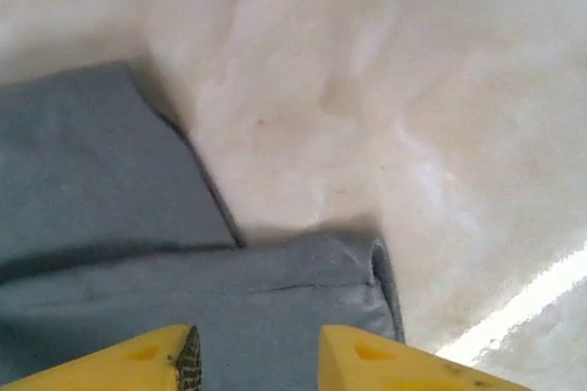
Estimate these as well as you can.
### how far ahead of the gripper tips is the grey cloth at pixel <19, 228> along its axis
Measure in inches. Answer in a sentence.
The axial distance from the jaws to the grey cloth at pixel <19, 228> is 3.9 in.

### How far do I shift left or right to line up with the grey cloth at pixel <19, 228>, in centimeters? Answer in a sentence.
Lining my fingers up with the grey cloth at pixel <19, 228> takes a sideways move of 8.8 cm left.

